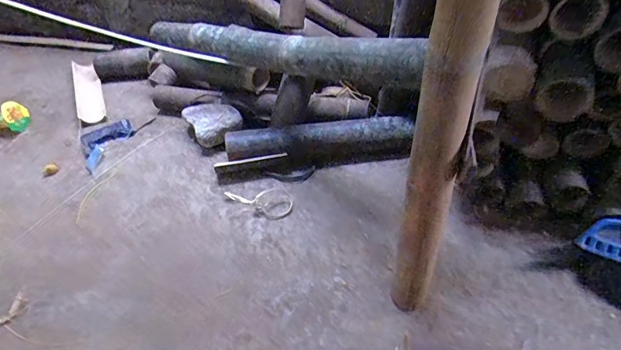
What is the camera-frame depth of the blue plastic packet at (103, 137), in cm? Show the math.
Edge pixels: (85, 167), (131, 124)
Actual size across the view ≈ 14.9 cm
Size in the image = sqrt((131 - 85)^2 + (167 - 124)^2) = 63 px
Focal length ≈ 420 px
Depth = focal length * actual size / size in the image = 420 * 14.9 / 63 = 99.3 cm
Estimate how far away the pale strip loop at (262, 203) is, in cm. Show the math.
Edge pixels: (228, 198), (289, 194)
Actual size across the view ≈ 12.6 cm
Size in the image = sqrt((289 - 228)^2 + (198 - 194)^2) = 61 px
Depth = focal length * actual size / size in the image = 420 * 12.6 / 61 = 86.8 cm
